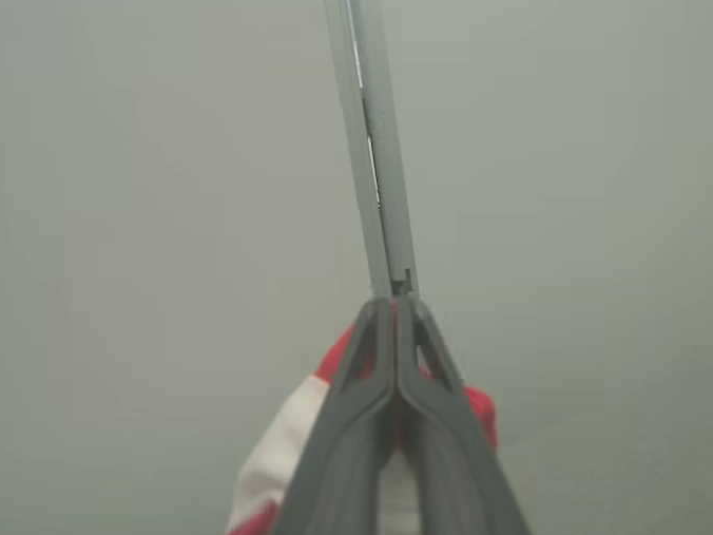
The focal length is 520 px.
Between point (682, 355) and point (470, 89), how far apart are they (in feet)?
2.297

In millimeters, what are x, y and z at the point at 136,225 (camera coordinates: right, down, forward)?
(-243, -46, 597)

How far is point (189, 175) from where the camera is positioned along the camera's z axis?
609mm

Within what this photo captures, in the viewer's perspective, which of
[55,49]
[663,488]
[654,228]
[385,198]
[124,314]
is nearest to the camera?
[663,488]

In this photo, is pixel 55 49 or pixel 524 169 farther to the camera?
pixel 524 169

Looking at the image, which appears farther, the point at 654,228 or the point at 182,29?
the point at 654,228

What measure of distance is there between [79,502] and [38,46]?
19.66 inches

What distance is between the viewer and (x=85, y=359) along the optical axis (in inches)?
23.54

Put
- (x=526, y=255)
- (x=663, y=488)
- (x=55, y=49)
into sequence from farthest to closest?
(x=526, y=255)
(x=55, y=49)
(x=663, y=488)

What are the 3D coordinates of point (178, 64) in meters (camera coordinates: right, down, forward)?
(-0.193, -0.221, 0.584)

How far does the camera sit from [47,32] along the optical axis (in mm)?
535

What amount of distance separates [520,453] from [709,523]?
0.180 m

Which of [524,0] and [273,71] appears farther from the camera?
[524,0]

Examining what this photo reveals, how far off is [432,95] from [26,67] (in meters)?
0.465

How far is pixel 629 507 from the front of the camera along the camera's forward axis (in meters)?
0.396

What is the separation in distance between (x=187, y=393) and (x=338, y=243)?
26.3cm

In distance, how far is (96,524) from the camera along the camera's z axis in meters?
0.627

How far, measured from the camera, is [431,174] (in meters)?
0.728

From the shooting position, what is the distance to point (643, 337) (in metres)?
0.936

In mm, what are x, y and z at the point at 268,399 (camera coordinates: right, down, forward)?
(-113, 173, 684)

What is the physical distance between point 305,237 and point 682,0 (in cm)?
74.8

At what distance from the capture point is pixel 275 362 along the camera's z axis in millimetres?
682

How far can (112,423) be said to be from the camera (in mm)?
618
